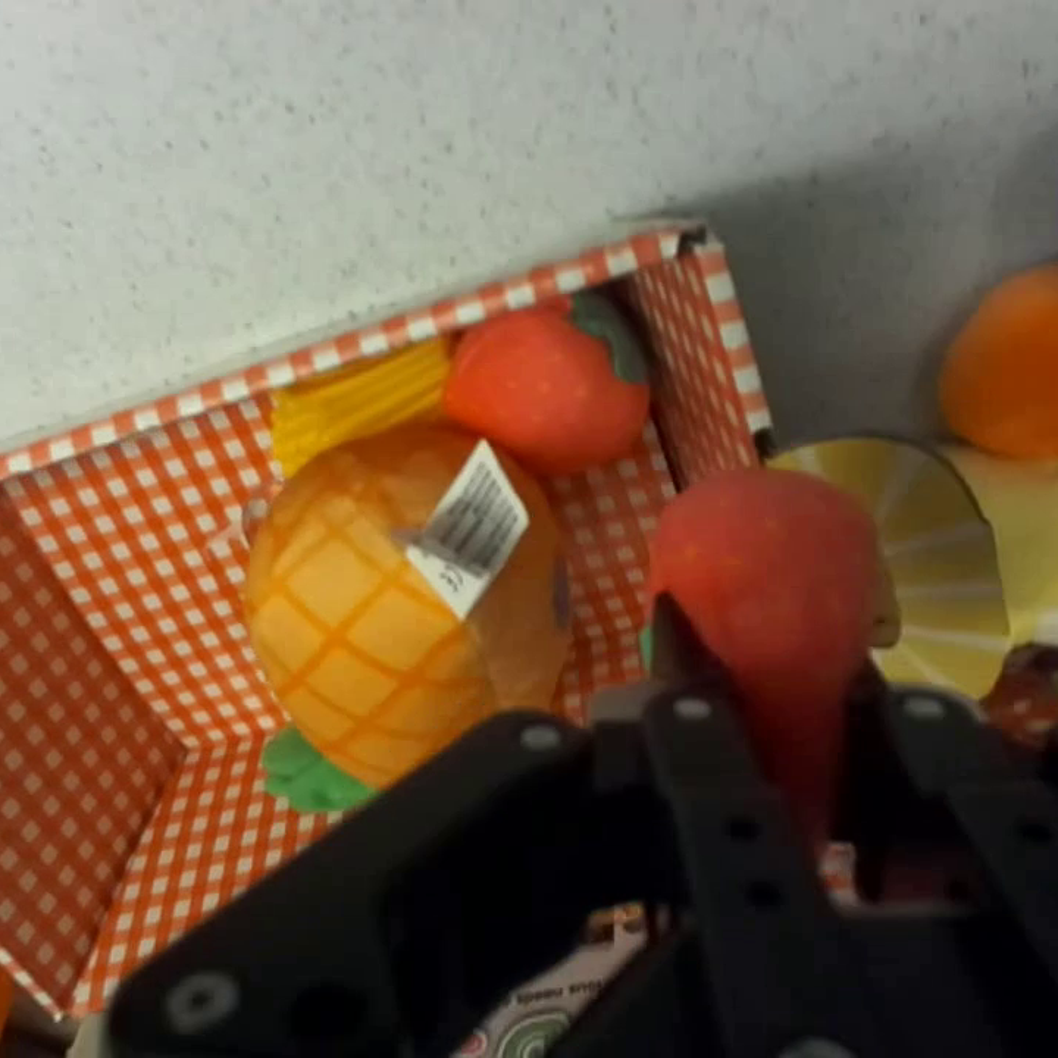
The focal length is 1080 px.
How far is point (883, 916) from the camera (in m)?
0.096
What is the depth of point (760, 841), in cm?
9.6
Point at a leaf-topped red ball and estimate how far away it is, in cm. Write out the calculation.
Location: (548, 387)
Edge pixels: (452, 419), (644, 363)
Span in the image = sqrt((644 - 452)^2 + (419 - 363)^2) = 200 px
Physical span: about 5.2 cm
Depth = focal length * physical span / span in the image = 1080 * 5.2 / 200 = 28.1 cm
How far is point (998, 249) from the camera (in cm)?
30.5
